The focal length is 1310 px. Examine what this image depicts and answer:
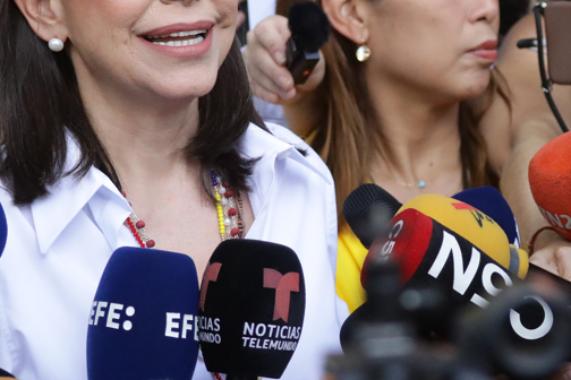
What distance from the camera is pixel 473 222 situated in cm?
264

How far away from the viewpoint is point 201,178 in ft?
9.94

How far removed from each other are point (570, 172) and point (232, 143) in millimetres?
773

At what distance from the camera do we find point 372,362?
1345 millimetres

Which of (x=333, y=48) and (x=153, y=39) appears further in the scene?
(x=333, y=48)

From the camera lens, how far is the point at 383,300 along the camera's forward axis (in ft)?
4.44

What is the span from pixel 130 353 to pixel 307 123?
5.20 feet

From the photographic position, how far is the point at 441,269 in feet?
8.05

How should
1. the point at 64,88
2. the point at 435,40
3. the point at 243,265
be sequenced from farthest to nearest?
1. the point at 435,40
2. the point at 64,88
3. the point at 243,265

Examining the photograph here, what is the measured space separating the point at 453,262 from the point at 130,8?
0.89 m

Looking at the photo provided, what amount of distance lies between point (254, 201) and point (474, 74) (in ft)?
3.44

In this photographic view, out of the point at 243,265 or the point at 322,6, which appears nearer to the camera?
the point at 243,265

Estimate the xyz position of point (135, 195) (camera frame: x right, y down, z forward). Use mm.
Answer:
(-329, 10, 2935)

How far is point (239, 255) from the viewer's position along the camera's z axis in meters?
2.48

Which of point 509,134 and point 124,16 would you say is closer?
point 124,16

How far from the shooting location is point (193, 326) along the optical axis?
251 centimetres

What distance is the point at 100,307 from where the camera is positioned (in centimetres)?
251

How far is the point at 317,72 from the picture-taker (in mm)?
3759

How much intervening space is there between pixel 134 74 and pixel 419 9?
1.22m

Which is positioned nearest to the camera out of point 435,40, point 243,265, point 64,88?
point 243,265

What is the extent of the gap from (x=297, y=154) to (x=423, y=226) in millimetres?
668

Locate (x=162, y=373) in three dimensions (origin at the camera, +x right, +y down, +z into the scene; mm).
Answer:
(-227, 340, 2502)

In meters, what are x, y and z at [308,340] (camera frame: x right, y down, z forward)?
(0.05, 0.32, 2.83)
